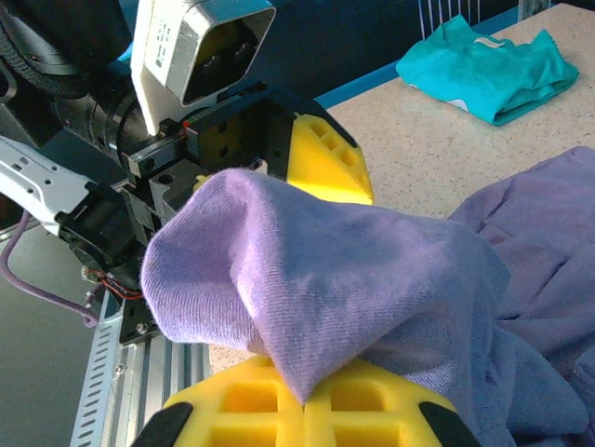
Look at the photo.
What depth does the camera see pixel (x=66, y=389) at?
43.5 centimetres
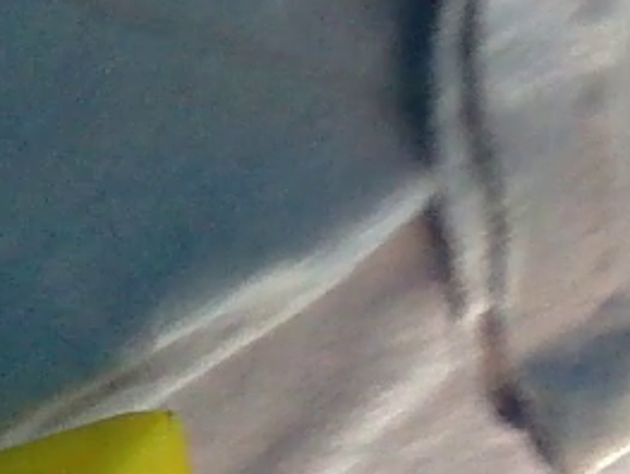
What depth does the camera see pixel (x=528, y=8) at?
11.0 centimetres
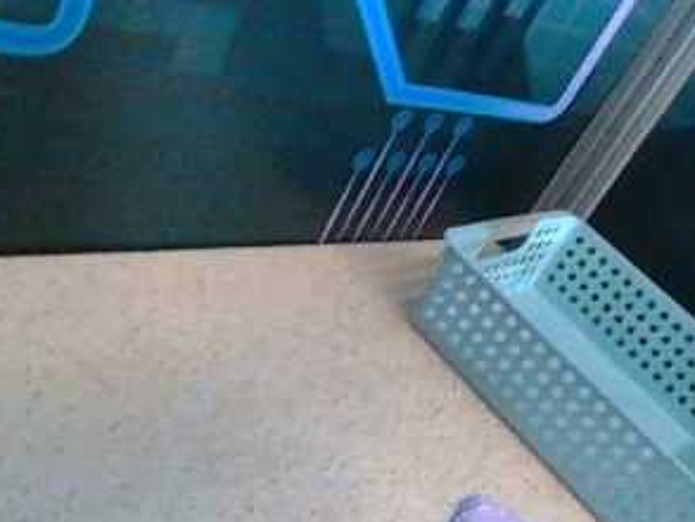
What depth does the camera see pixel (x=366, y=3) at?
62.4 centimetres
